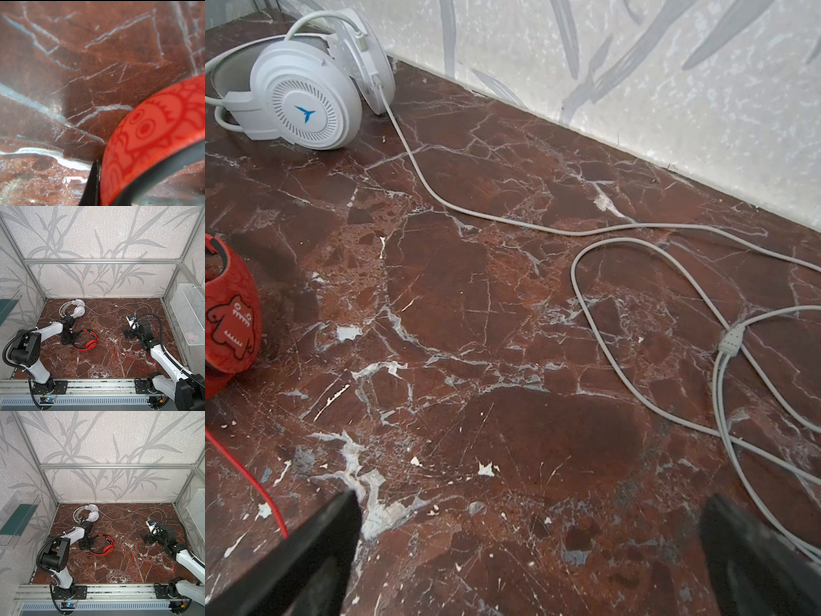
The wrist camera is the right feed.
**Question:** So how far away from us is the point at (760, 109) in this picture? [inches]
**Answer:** roughly 14.9 inches

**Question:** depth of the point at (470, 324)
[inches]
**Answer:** roughly 12.1 inches

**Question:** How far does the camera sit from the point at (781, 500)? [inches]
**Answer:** roughly 9.5 inches

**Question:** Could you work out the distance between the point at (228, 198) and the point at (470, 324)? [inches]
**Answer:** roughly 11.5 inches

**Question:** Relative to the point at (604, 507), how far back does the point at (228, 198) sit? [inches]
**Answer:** roughly 5.4 inches

